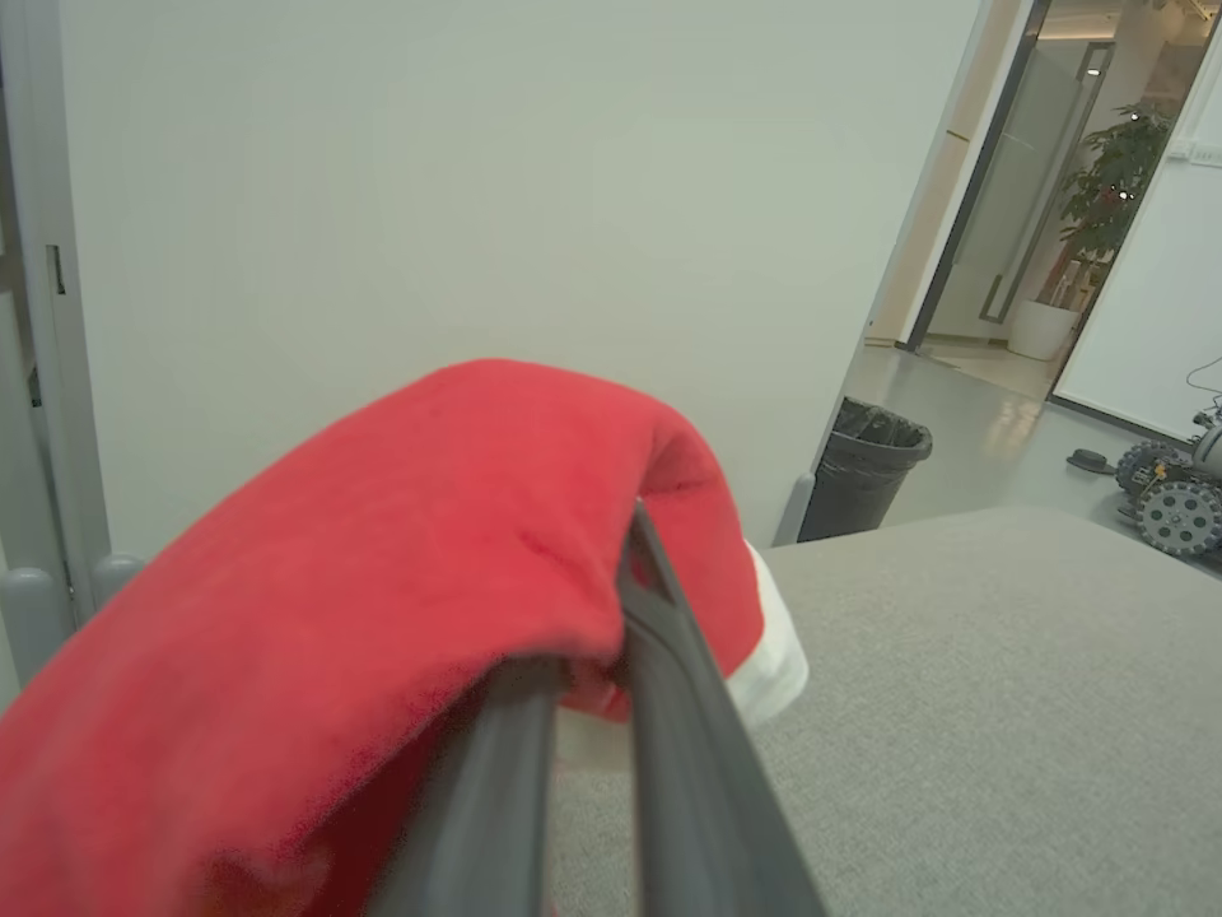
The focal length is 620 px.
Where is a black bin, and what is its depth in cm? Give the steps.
Pixel: (863, 466)
Edge pixels: (817, 465), (895, 494)
Size in the image = sqrt((895 - 817)**2 + (494 - 465)**2) = 83 px
True size ~ 14.4 cm
Distance = focal length * true size / size in the image = 620 * 14.4 / 83 = 107.6 cm
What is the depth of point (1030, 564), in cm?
53.4
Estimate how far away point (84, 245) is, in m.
0.451
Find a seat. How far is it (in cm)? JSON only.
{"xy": [1027, 712], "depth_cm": 35.2}
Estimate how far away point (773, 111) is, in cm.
70.7
